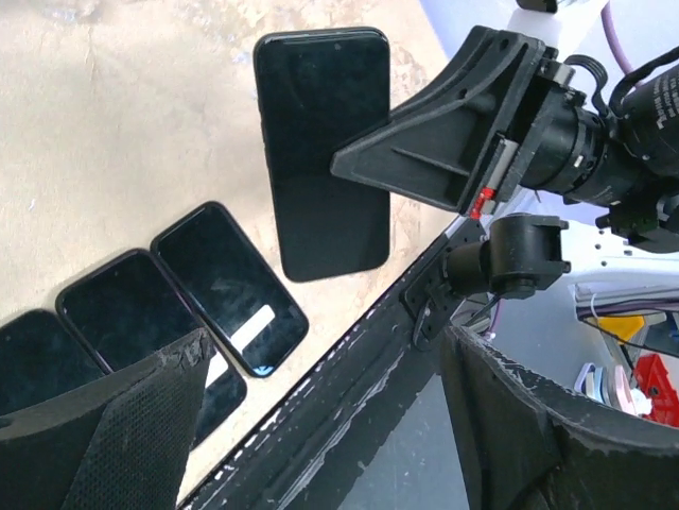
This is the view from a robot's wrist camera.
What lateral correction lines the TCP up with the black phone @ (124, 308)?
Probably 16.2 centimetres left.
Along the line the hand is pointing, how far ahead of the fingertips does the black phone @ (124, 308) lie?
About 11.5 centimetres along the axis.
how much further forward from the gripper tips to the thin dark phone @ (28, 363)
Estimated 6.4 centimetres.
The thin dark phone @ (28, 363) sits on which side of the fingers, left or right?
I'm going with left.
